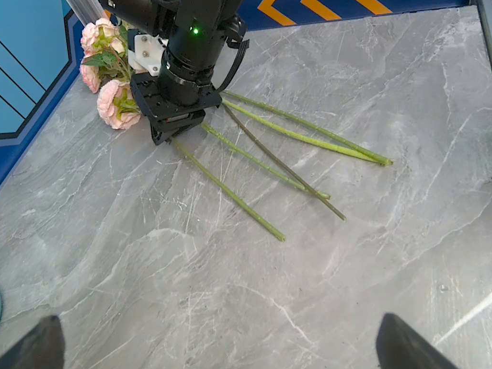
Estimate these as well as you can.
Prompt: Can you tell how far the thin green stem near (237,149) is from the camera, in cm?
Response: 43.3

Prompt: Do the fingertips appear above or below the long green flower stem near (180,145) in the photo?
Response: below

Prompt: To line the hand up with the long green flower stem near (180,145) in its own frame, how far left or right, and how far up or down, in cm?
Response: left: 5.4; down: 11.9

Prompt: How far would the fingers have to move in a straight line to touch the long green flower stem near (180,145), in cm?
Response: 38.4

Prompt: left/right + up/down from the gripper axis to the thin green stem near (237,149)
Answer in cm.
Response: right: 2.7; down: 10.7

